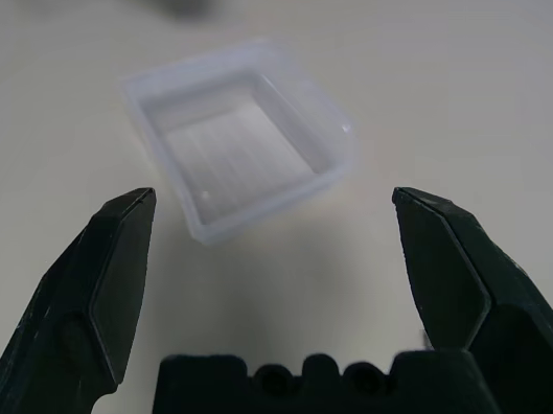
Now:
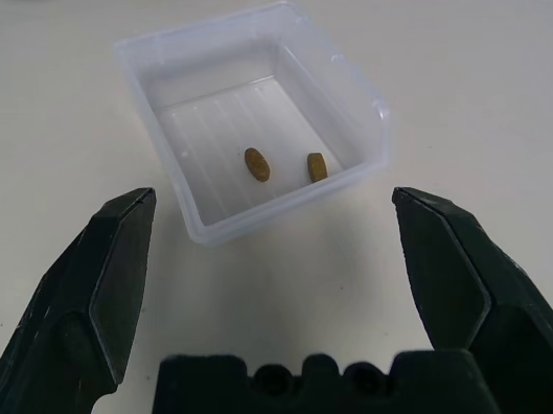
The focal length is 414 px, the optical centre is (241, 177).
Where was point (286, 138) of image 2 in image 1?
[268, 152]
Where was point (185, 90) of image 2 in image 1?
[180, 116]
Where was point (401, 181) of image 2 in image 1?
[366, 182]
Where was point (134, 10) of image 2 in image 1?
[132, 51]
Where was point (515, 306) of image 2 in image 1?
on the gripper
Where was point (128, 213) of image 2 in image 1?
on the gripper
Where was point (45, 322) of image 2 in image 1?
on the gripper
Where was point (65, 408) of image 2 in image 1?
on the gripper
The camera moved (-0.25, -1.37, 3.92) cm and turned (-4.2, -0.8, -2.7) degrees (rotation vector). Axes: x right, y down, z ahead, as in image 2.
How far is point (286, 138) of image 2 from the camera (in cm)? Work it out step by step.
Match in image 1: (268, 152)
Lens distortion: small
With the camera's turn undone = (268, 152) rotated by (4.2, 0.8, 2.7) degrees = (276, 123)
Disparity in y = 123 - 138 = -15 px
Pixels from centre = 123 - 177 = -54 px
Depth = (focal length * move down - pixels from centre * move ahead) / disparity = (414 * (-1.37) - (-54) * 3.92) / (-15) = (-567.18 - (-211.68)) / (-15) = -355.5 / (-15) = 23.7 cm
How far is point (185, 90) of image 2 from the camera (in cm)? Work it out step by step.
Match in image 1: (180, 116)
Lens distortion: small
With the camera's turn undone = (180, 116) rotated by (4.2, 0.8, 2.7) degrees = (189, 82)
Disparity in y = 82 - 90 = -8 px, too small to triangulate
Depth ≈ 24.5 cm
